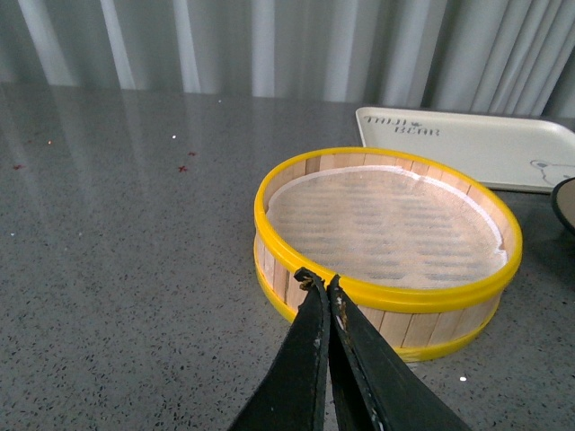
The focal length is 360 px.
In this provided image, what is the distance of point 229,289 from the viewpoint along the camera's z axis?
303 millimetres

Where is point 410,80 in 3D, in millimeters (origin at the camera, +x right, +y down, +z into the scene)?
(236, -270, 685)

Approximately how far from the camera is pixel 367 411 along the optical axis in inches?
2.47

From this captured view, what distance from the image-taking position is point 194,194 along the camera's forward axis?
0.423 metres

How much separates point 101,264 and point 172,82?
534 mm

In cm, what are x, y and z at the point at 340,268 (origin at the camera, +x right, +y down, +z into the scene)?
(4.3, 3.8, 29.0)

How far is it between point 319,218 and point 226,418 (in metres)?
0.191

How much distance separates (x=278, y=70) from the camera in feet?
2.293

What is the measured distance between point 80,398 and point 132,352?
40 millimetres

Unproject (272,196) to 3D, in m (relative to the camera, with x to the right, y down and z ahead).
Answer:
(-0.013, -0.023, 0.335)

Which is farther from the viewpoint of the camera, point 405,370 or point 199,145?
point 199,145

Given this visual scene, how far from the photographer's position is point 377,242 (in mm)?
322

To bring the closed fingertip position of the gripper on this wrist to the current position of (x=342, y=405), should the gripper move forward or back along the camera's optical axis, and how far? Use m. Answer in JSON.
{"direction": "back", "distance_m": 0.023}

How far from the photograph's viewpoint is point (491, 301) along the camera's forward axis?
0.828 ft

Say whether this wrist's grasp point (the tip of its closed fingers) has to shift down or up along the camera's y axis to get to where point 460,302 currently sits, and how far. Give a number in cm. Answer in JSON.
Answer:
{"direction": "down", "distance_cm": 3.0}

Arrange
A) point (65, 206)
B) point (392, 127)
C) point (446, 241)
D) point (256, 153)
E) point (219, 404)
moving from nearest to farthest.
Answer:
point (219, 404) → point (446, 241) → point (65, 206) → point (256, 153) → point (392, 127)

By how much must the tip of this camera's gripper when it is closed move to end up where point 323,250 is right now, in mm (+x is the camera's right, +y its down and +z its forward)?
(22, 4, 205)

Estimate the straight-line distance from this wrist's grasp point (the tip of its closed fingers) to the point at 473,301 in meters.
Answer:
0.173

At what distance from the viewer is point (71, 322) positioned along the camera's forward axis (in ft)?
0.881

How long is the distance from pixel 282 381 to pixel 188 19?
72.3 cm

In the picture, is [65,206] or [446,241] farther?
[65,206]

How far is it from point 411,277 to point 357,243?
2.19 inches

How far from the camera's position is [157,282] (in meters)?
0.306

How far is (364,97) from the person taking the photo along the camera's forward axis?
732 millimetres

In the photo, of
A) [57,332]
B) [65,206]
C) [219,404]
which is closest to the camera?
[219,404]

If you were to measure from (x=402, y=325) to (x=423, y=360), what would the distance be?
44mm
